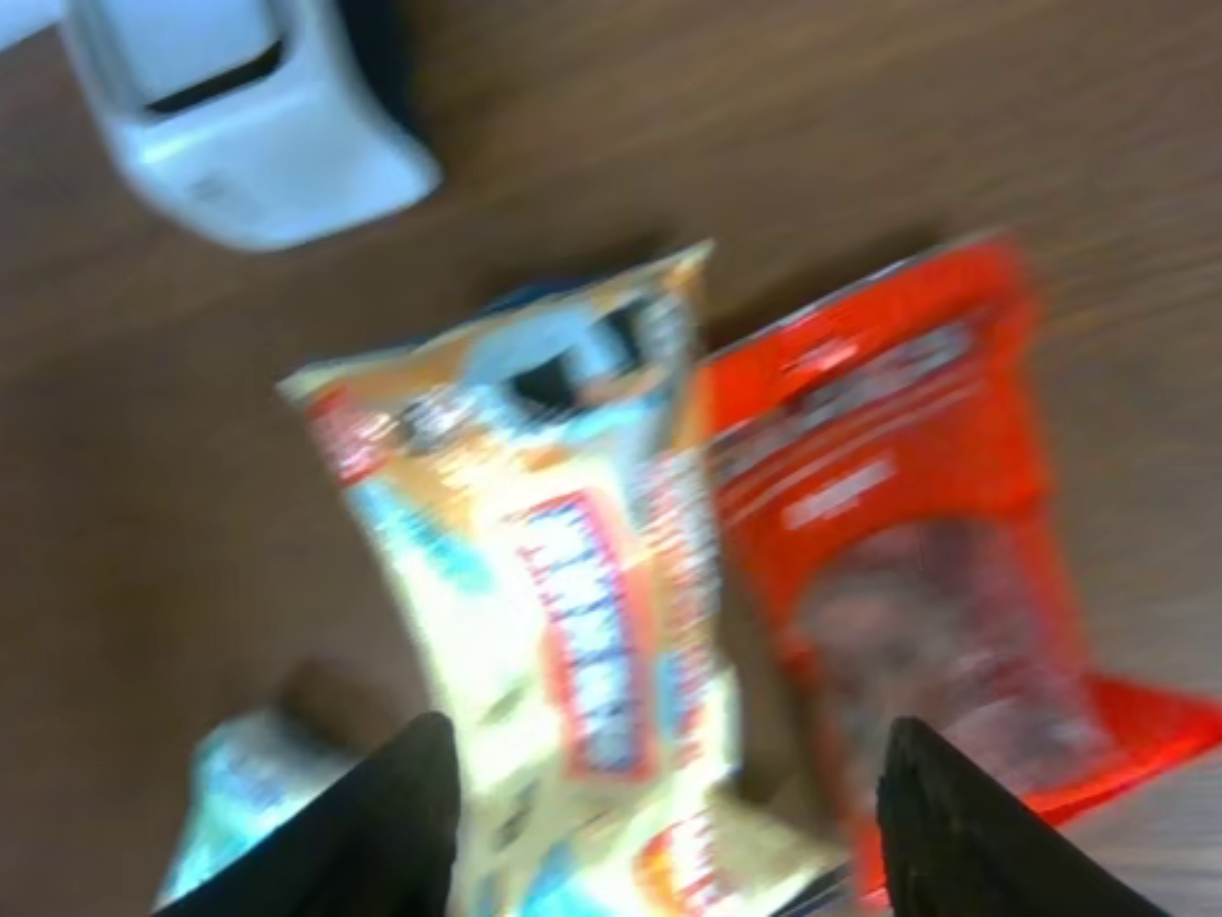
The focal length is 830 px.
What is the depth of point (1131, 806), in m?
0.233
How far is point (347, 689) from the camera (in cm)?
31.5
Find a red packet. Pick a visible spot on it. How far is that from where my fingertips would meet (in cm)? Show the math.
Where the fingertips would meet: at (663, 758), depth ~ 9.5 cm
Red packet: at (879, 459), depth ~ 25.2 cm
Forward = object depth - fingertip depth = 25.2 - 9.5 = 15.7 cm
Right of the fingertips ~ 6.6 cm
Down from the fingertips ~ -3.3 cm
Total distance = sqrt(forward**2 + right**2 + down**2) = sqrt(15.7**2 + 6.6**2 + (-3.3)**2) = 17.3 cm
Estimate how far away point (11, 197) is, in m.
0.381
